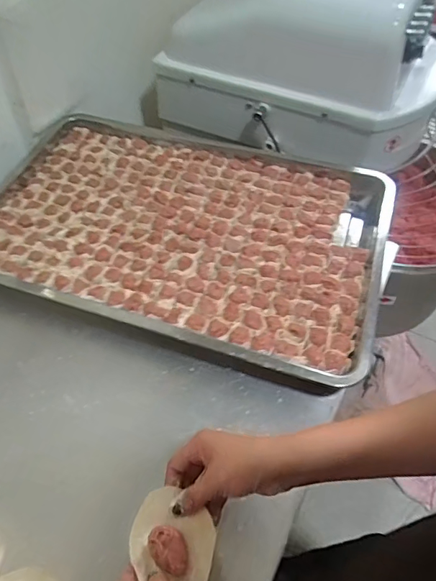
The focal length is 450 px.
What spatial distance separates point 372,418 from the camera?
38.9cm

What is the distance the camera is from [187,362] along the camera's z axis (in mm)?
567

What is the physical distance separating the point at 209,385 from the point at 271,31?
0.659 meters

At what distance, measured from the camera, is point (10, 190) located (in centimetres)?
70.9

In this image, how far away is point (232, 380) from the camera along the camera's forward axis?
0.557m

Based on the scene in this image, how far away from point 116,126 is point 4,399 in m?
0.518

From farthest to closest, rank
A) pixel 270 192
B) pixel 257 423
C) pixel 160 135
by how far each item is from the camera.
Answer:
pixel 160 135 > pixel 270 192 > pixel 257 423

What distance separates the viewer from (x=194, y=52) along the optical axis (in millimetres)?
904

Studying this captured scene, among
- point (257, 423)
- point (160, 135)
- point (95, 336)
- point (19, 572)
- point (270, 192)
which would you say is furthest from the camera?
point (160, 135)

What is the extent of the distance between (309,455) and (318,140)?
0.628 metres

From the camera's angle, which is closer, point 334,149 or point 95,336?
point 95,336

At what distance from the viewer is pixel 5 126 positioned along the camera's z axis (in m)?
0.726

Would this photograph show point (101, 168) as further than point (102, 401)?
Yes

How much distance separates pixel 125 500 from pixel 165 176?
48.3 centimetres

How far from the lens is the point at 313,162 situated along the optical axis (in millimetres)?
742

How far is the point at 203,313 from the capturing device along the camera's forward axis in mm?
577

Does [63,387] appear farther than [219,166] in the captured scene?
No

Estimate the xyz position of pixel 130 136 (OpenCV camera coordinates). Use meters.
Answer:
(-0.156, -0.275, 0.791)

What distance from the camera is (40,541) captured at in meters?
0.441

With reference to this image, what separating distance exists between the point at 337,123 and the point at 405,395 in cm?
89.6

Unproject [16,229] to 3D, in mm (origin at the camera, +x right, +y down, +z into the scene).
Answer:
(-300, -91, 650)

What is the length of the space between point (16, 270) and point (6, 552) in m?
0.342

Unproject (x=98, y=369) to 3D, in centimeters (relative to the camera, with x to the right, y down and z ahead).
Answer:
(-14.9, 9.9, 55.3)
